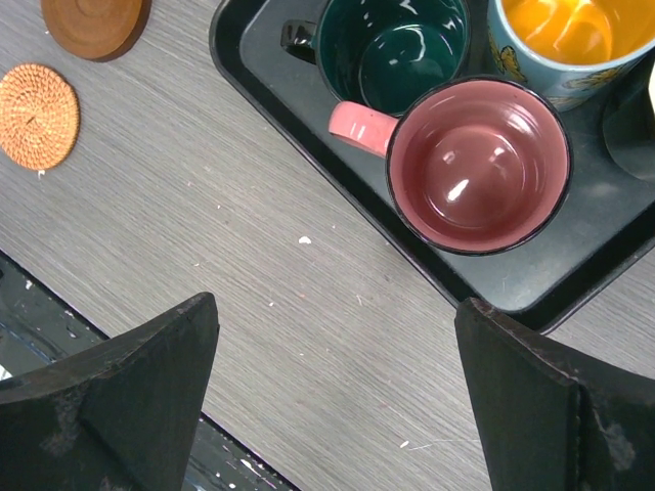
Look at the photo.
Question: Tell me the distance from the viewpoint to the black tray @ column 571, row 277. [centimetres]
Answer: ~30.5 centimetres

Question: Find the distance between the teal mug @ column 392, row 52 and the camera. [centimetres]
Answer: ~32.1 centimetres

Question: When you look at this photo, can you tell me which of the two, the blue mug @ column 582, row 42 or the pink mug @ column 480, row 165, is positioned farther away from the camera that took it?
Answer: the blue mug

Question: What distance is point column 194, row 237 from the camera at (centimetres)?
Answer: ~39.6 centimetres

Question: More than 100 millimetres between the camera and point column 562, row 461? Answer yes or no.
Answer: no

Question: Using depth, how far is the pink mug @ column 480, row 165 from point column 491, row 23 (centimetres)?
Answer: ~7.1 centimetres

